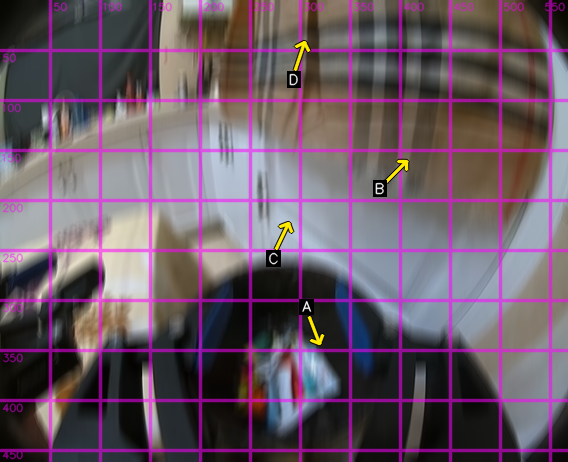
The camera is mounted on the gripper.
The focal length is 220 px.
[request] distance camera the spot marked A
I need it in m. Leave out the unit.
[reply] 0.305
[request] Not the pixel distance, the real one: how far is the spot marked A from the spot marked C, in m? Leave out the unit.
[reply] 0.333
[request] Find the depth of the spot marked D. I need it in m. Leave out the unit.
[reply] 0.232
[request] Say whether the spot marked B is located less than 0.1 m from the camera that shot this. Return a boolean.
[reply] False
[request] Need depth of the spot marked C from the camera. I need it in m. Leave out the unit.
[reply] 0.573
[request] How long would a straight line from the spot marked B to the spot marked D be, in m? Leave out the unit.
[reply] 0.225
